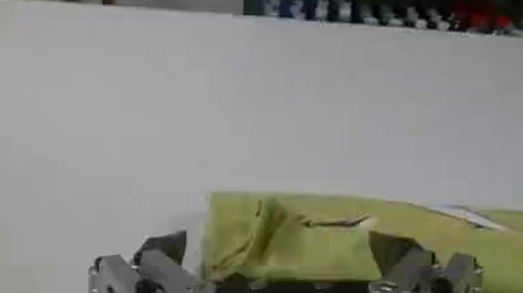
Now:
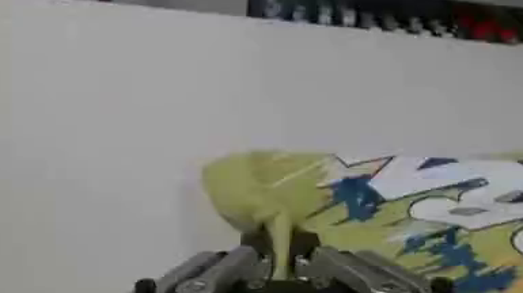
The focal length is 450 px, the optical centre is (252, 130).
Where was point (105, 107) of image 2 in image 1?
[94, 104]
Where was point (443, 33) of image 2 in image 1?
[439, 22]
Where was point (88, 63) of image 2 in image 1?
[81, 63]
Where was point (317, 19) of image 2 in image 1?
[314, 13]
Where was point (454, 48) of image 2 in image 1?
[431, 38]
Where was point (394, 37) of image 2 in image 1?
[374, 29]
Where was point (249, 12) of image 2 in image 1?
[246, 8]
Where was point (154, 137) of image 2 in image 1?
[137, 129]
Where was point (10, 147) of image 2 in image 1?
[8, 141]
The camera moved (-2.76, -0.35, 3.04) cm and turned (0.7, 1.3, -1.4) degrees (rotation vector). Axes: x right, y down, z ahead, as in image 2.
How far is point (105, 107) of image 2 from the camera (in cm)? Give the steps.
In image 1: (94, 104)
Lens distortion: small
Corrected for the turn = (94, 104) rotated by (-0.7, -1.3, 1.4) degrees = (83, 105)
Parallax in x = 83 - 105 = -22 px
Pixels from centre = 83 - 252 = -169 px
Depth = (focal length * move right - pixels from centre * move ahead) / parallax = (450 * (-2.76) - (-169) * 3.04) / (-22) = (-1242 - (-513.76)) / (-22) = -728.24 / (-22) = 33.1 cm
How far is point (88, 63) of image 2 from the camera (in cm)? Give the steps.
In image 1: (81, 63)
Lens distortion: small
Corrected for the turn = (81, 63) rotated by (-0.7, -1.3, 1.4) degrees = (71, 64)
Parallax in x = 71 - 88 = -17 px
Pixels from centre = 71 - 252 = -181 px
Depth = (focal length * move right - pixels from centre * move ahead) / parallax = (450 * (-2.76) - (-181) * 3.04) / (-17) = (-1242 - (-550.24)) / (-17) = -691.76 / (-17) = 40.7 cm
